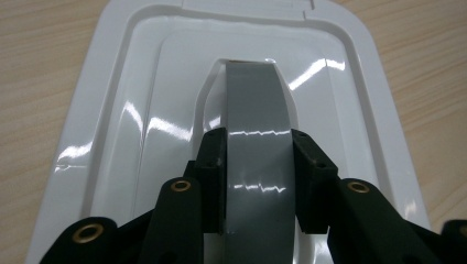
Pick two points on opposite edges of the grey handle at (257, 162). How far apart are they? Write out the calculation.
Physical size ≈ 2.3 cm
Edges: (227, 162), (293, 163)
Apparent size = √((293 - 227)² + (163 - 162)²) = 66 px
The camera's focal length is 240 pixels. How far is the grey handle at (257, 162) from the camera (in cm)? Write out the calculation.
Distance from the camera = focal length × physical size / apparent size = 240 × 2.3 / 66 = 8.4 cm
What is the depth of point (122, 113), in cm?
12.7
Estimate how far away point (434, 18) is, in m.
0.188
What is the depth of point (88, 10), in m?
0.150
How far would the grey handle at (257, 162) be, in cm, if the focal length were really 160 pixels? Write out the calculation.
Distance from the camera = focal length × physical size / apparent size = 160 × 2.3 / 66 = 5.6 cm
